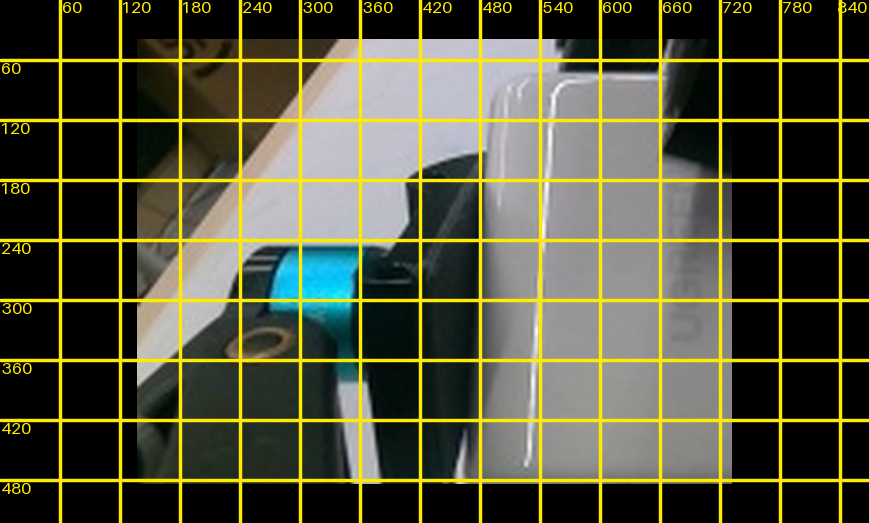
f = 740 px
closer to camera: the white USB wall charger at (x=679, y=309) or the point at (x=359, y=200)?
The white USB wall charger at (x=679, y=309)
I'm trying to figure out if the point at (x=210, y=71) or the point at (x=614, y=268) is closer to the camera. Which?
The point at (x=614, y=268)
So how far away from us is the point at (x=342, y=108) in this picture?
20.1 in
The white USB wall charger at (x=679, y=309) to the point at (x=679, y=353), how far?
0.2 in
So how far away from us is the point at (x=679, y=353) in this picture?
3.4 in
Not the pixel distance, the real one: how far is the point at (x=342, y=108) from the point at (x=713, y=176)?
17.5 in
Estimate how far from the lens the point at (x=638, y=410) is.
3.4 in
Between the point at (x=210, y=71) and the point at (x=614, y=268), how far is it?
102.4 in
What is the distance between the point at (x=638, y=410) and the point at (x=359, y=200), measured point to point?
13.0 in
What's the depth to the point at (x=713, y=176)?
3.4 in
